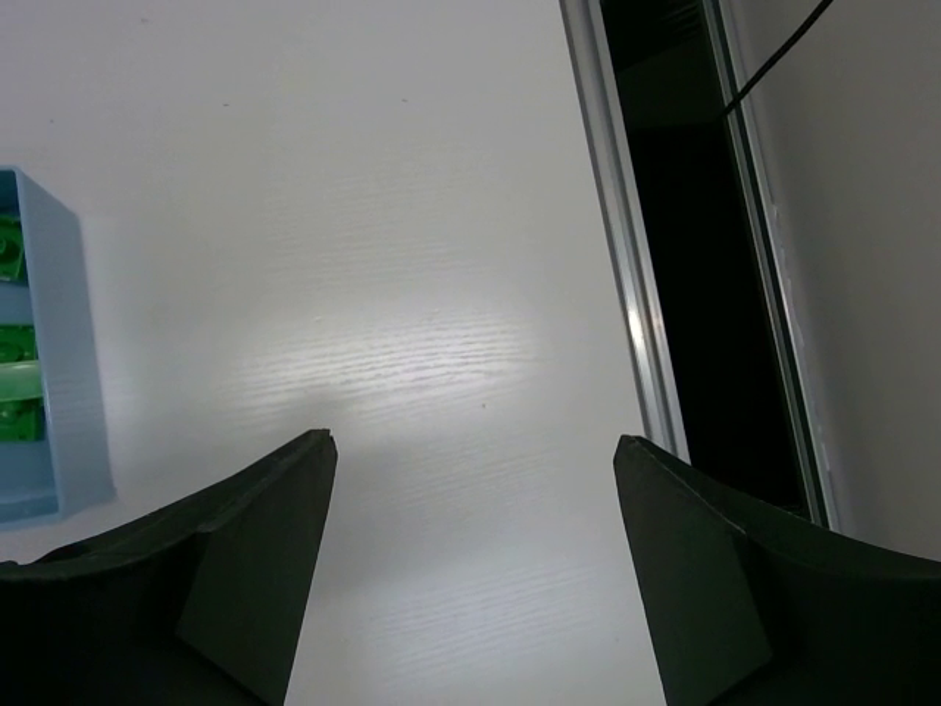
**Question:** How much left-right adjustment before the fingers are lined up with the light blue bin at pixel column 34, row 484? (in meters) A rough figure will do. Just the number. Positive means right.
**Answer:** -0.25

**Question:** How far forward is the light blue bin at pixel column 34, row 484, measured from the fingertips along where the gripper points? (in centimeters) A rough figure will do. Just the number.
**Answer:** 8

